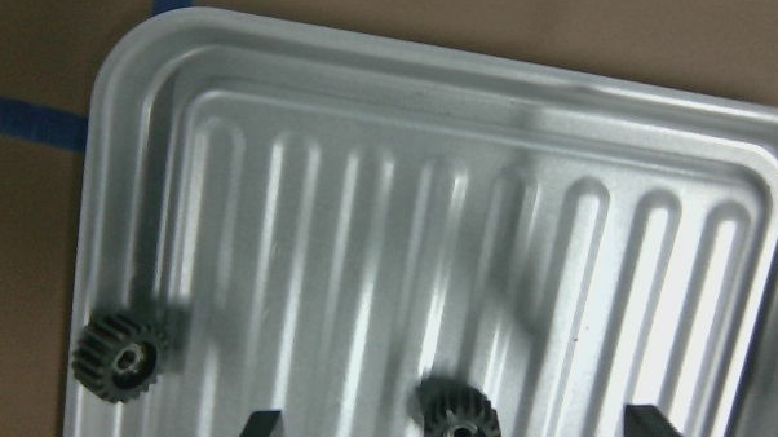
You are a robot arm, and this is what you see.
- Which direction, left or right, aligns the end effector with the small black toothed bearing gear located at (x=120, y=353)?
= left
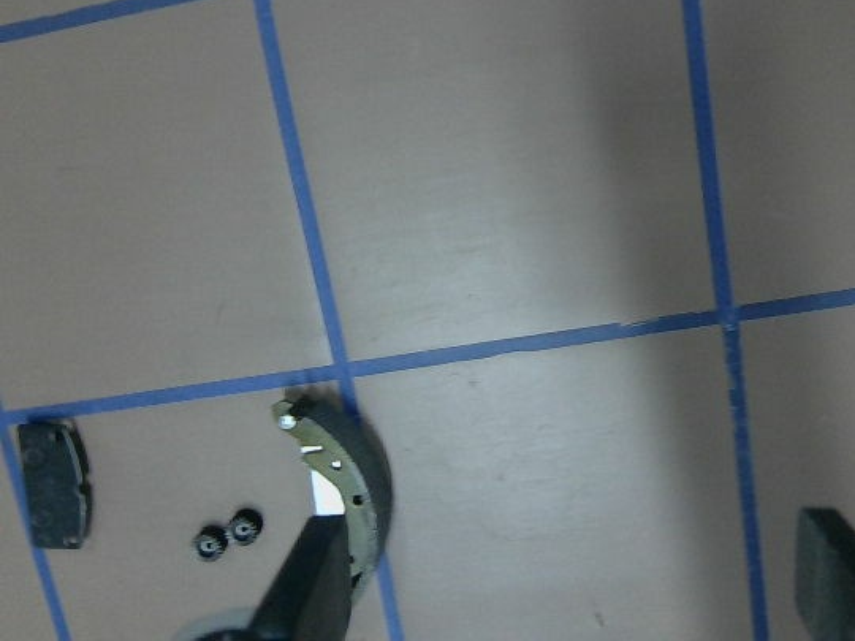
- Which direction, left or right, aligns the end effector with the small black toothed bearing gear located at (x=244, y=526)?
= left
